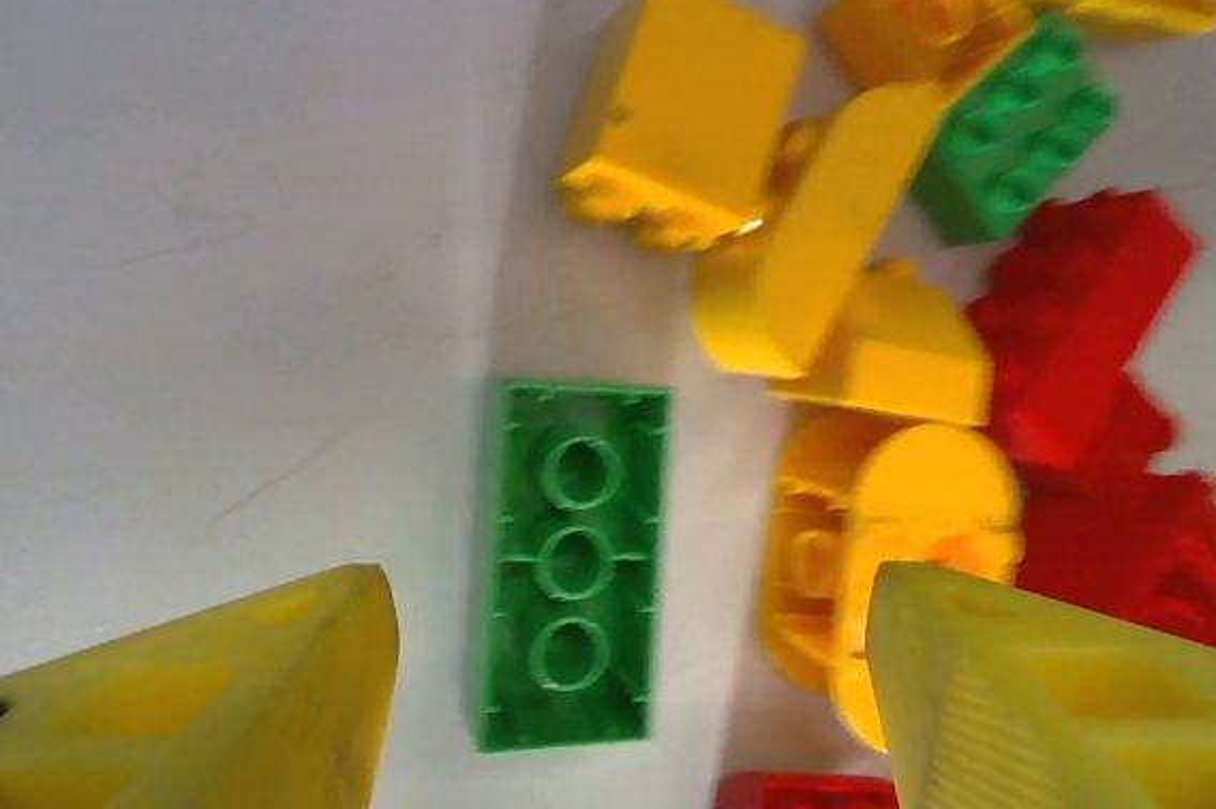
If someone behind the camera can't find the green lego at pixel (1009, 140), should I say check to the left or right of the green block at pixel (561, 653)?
Right.
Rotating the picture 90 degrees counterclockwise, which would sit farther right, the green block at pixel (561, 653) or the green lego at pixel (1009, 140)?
The green block.
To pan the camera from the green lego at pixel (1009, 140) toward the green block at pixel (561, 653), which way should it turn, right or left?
Left.
